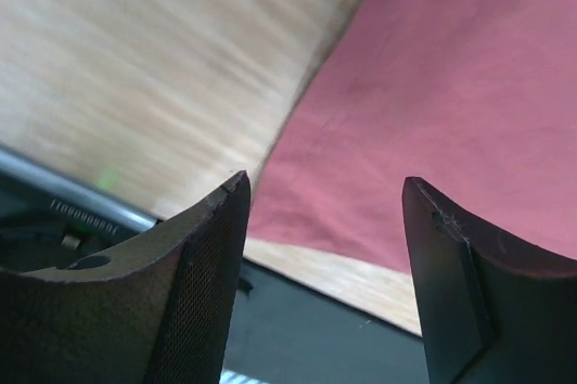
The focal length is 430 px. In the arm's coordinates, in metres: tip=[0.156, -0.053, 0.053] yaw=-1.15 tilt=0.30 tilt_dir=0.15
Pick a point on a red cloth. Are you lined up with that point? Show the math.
Red cloth: pixel (504, 68)
Where the gripper would land: (320, 113)
Offset right in the image ≈ 0.078 m
Offset up in the image ≈ 0.020 m
Image right, in the arm's axes = (cos(yaw), sin(yaw)) = (cos(-1.15), sin(-1.15)) = (0.408, -0.913)
Image up, in the arm's axes = (-sin(yaw), cos(yaw)) = (0.913, 0.408)
Move = offset right × image right + offset up × image up = 0.078 × (0.408, -0.913) + 0.020 × (0.913, 0.408) = (0.050, -0.063) m
Goal = tip + move = (0.156, -0.053) + (0.050, -0.063) = (0.206, -0.116) m
Length of the move = √(0.050² + (-0.063)²) = 0.080 m
Lined up (within 0.02 m)? 0.080 ≥ 0.02, so no
